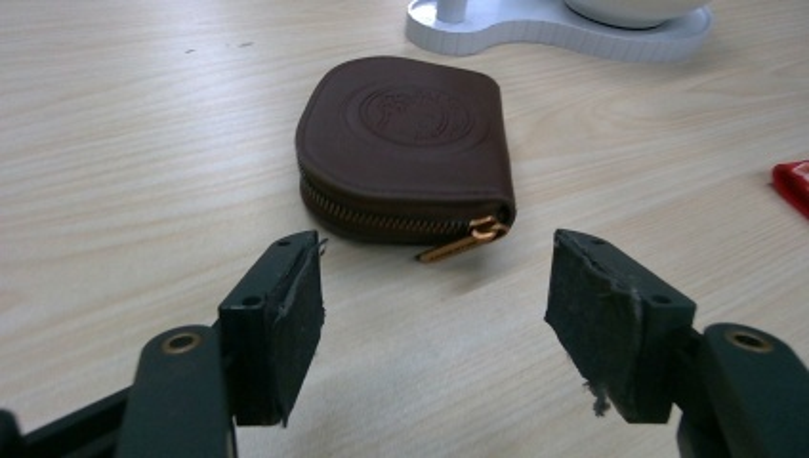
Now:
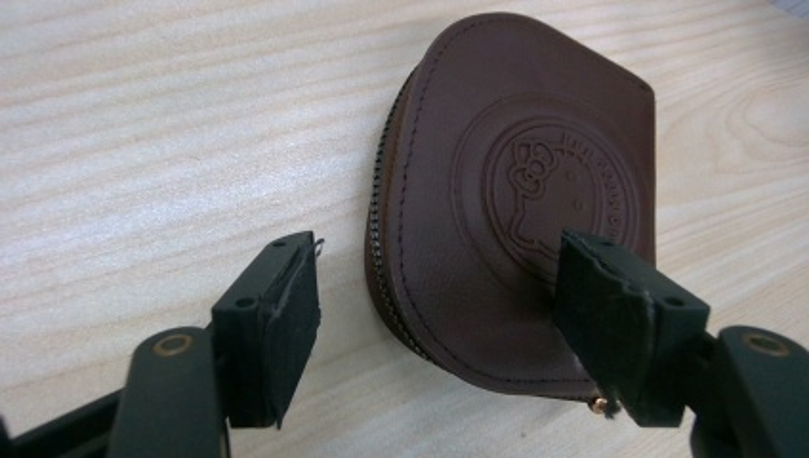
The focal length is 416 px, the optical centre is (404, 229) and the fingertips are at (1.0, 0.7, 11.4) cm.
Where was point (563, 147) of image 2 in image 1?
[419, 95]
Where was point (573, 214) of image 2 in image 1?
[428, 119]
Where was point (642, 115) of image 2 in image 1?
[483, 85]
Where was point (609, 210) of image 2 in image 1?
[455, 118]
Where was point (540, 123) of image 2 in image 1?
[400, 86]
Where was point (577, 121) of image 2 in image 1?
[429, 85]
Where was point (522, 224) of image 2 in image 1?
[393, 126]
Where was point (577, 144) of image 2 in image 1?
[430, 93]
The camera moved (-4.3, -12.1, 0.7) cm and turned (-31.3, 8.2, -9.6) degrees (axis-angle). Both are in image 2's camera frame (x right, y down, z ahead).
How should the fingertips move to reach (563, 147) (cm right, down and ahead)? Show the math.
Same point in image 1: (419, 95)
Lens distortion: small
With the camera's turn undone = (419, 95) rotated by (31.3, -8.2, 9.6) degrees = (409, -250)
Disparity in y = -250 - 147 = -397 px
Pixels from centre = -250 - 229 = -479 px
Depth = (focal length * move down - pixels from centre * move ahead) / disparity = (416 * (-12.1) - (-479) * 0.7) / (-397) = (-5033.6 - (-335.3)) / (-397) = -4698.3 / (-397) = 11.8 cm
Right of the camera = (x - centre x) * depth / focal length = (563 - 404) * 11.8 / 416 = 4.5 cm
Down from the camera = (y - centre y) * depth / focal length = (147 - 229) * 11.8 / 416 = -2.3 cm
From the fingertips = (right, down, depth) - fingertips = (4.5, -2.3, 11.8) - (1.0, 0.7, 11.4) = (3.5, -3.0, 0.4) cm
Between the fingers? no
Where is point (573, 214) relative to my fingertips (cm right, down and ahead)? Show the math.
Same point in image 1: (428, 119)
Lens distortion: small
With the camera's turn undone = (428, 119) rotated by (31.3, -8.2, 9.6) degrees = (414, -199)
Disparity in y = -199 - 214 = -413 px
Pixels from centre = -199 - 229 = -428 px
Depth = (focal length * move down - pixels from centre * move ahead) / disparity = (416 * (-12.1) - (-428) * 0.7) / (-413) = (-5033.6 - (-299.6)) / (-413) = -4734 / (-413) = 11.5 cm
Right of the camera = (x - centre x) * depth / focal length = (573 - 404) * 11.5 / 416 = 4.7 cm
Down from the camera = (y - centre y) * depth / focal length = (214 - 229) * 11.5 / 416 = -0.4 cm
From the fingertips = (right, down, depth) - fingertips = (4.7, -0.4, 11.5) - (1.0, 0.7, 11.4) = (3.7, -1.1, 0.1) cm
Between the fingers? maybe
